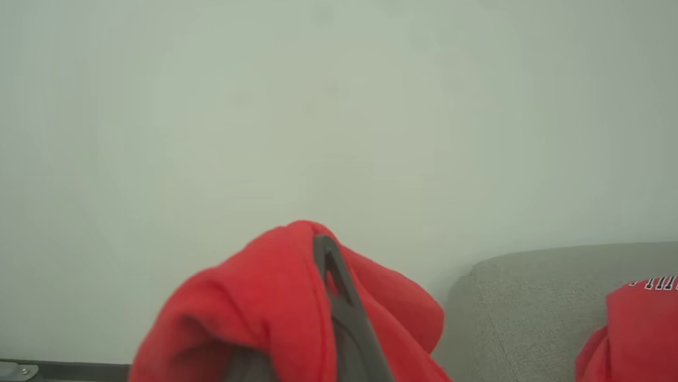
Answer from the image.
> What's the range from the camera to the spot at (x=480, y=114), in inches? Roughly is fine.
~20 inches.
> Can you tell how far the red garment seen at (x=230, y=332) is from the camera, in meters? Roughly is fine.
~0.07 meters.
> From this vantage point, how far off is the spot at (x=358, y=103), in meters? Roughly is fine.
~0.53 meters.
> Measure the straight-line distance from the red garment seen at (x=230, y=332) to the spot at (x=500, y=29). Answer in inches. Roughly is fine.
~20 inches.
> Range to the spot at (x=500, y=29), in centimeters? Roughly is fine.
~48 centimeters.
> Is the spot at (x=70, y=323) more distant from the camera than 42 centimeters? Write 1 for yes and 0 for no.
1
